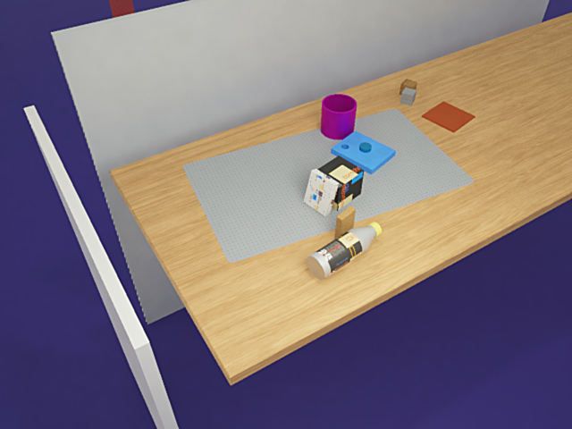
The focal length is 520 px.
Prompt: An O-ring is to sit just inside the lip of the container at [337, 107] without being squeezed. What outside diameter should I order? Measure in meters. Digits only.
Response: 0.082

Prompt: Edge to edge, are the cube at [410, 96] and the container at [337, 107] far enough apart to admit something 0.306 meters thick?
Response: Nope.

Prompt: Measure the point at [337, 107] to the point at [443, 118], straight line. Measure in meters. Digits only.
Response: 0.296

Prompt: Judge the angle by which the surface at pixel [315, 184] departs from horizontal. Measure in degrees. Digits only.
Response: 74

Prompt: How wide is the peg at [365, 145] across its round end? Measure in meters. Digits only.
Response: 0.030

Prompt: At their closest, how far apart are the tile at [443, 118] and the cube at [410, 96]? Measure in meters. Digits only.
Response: 0.052

